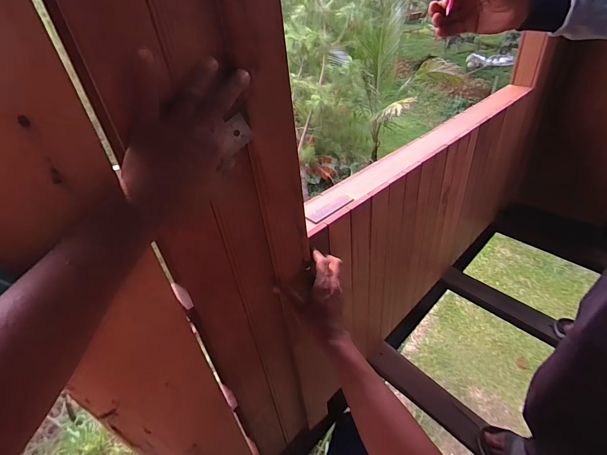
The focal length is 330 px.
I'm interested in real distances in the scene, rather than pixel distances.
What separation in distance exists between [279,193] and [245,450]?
2.011ft

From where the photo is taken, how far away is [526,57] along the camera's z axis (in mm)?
1139

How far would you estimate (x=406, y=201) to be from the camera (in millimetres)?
807

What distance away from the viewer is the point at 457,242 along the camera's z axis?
4.132 ft

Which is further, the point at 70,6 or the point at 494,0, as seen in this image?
the point at 494,0

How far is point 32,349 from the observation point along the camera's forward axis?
0.275 m

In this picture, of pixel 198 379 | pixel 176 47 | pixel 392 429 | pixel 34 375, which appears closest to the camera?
pixel 34 375

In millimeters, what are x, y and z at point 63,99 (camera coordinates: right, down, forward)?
(-203, -110, 290)

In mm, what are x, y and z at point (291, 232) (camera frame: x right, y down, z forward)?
(-18, 7, 544)

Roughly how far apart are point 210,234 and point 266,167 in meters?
0.120

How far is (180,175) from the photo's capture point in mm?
340

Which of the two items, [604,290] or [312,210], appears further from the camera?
[312,210]

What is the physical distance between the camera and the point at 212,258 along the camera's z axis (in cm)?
48.1

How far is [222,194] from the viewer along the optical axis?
43.7 centimetres

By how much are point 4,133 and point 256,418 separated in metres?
0.696

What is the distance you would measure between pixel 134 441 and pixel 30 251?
351mm

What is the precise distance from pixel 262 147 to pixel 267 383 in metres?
0.511

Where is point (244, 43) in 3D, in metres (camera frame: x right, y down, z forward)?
(-0.064, -0.206, 0.359)

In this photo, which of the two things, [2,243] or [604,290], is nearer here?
[2,243]

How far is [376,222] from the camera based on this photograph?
741 millimetres

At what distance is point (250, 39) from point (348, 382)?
1.637 feet

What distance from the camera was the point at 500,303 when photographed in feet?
4.049

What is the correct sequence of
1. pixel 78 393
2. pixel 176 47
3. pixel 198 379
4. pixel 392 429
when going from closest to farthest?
pixel 176 47
pixel 78 393
pixel 392 429
pixel 198 379
